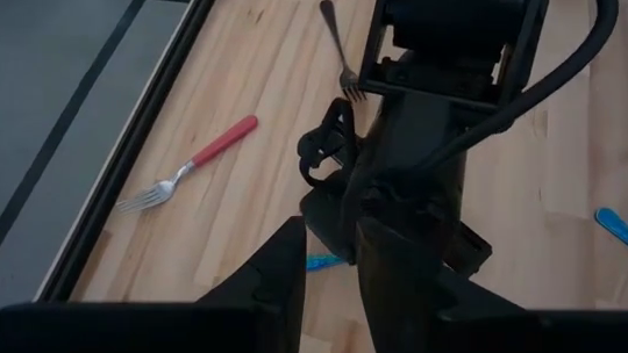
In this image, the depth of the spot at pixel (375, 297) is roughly 3.5 in.
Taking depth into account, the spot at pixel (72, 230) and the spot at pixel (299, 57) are 14.0 in apart.
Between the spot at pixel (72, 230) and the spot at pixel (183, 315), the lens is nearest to the spot at pixel (183, 315).
